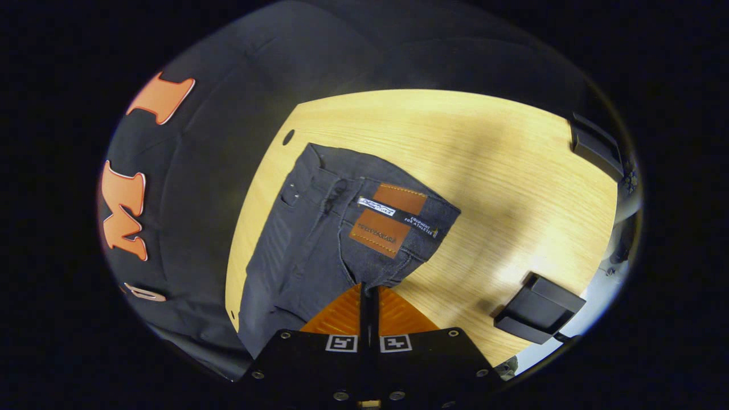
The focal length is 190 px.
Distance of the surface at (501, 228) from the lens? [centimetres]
Approximately 11.9 cm.
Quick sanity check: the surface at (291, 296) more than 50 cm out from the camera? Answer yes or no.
No.
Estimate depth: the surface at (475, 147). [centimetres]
Approximately 14.6 cm.
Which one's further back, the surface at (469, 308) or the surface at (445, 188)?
The surface at (445, 188).
